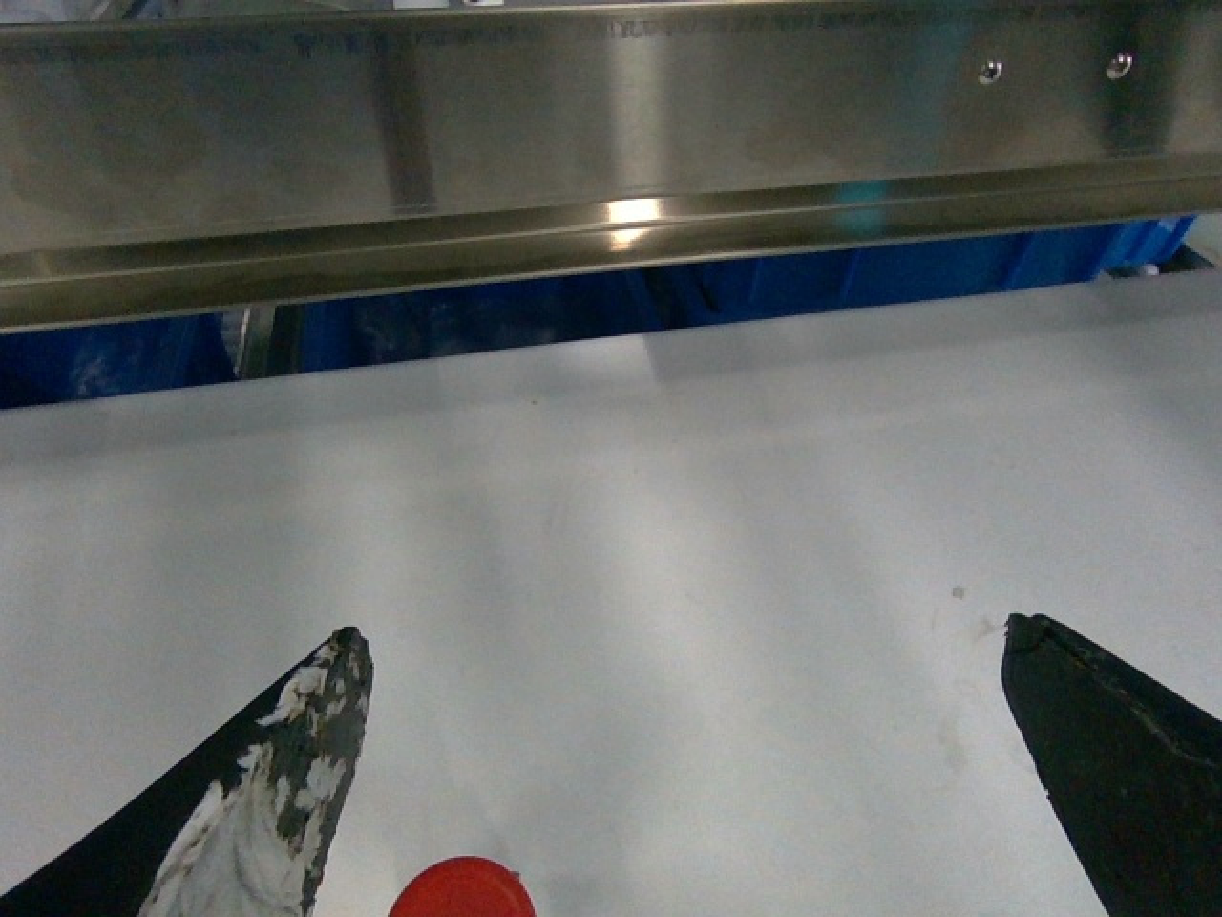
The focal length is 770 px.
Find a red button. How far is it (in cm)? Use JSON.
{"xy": [464, 887], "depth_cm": 18.9}
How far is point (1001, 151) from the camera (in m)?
0.317
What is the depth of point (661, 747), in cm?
28.7
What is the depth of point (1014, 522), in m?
0.358
